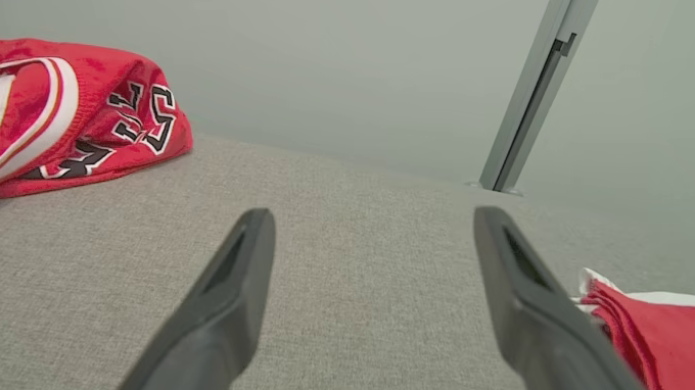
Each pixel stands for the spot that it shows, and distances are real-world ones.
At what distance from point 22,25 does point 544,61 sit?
72.7 centimetres

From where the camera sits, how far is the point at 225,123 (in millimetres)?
763

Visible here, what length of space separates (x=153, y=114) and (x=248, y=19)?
327 mm

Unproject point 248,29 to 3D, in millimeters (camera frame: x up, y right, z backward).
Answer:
(226, -134, -691)

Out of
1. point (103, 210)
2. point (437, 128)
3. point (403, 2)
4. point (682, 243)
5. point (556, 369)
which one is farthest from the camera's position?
point (437, 128)

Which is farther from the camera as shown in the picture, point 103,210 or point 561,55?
point 561,55

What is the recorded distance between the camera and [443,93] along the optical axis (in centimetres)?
73.4

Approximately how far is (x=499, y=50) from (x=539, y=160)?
0.671ft

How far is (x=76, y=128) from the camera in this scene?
34.5 centimetres

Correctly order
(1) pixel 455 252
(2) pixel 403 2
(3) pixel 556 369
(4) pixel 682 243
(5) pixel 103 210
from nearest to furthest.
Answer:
(3) pixel 556 369
(5) pixel 103 210
(1) pixel 455 252
(4) pixel 682 243
(2) pixel 403 2

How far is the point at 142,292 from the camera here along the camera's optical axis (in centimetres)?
27.8

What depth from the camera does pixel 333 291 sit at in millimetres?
306

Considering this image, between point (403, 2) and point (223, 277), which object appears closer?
point (223, 277)

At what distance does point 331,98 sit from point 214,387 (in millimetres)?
685

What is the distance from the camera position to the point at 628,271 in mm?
401

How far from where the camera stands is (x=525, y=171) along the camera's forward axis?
32.02 inches

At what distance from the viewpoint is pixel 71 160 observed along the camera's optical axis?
357mm

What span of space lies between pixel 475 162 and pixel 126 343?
63.8 cm

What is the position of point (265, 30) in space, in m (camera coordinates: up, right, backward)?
(0.225, -0.112, -0.692)

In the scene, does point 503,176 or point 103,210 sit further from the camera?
point 503,176

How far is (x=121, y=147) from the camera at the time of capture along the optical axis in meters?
0.38

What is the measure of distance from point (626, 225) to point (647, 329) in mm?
262

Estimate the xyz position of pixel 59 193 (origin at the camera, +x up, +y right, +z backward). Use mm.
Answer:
(1, -185, -342)
